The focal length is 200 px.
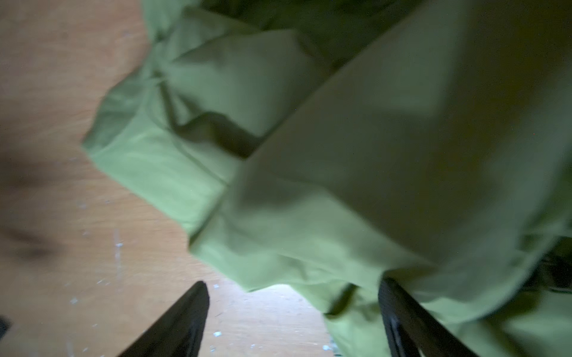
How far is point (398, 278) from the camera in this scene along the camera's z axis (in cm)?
9.2

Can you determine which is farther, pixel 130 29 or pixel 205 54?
pixel 130 29

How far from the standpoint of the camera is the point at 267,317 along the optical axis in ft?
0.674

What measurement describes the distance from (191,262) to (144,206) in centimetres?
7.2

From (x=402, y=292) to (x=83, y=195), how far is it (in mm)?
299

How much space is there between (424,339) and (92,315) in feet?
1.185

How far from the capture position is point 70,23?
0.178 m

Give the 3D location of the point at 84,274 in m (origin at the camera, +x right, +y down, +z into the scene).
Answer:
(-0.245, 0.109, 0.235)

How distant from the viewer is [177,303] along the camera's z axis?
76 mm

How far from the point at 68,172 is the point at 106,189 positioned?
0.046 metres

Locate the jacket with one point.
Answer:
(309, 155)

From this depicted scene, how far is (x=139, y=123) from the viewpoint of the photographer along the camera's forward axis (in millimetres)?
115

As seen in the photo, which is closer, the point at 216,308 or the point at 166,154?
the point at 166,154

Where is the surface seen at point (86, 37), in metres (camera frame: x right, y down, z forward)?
(-0.183, -0.116, 0.178)

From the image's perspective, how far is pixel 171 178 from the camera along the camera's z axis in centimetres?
13.2

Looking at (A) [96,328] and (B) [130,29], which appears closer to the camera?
(B) [130,29]

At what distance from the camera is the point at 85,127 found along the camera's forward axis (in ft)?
0.644

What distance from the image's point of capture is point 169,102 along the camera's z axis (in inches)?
4.07
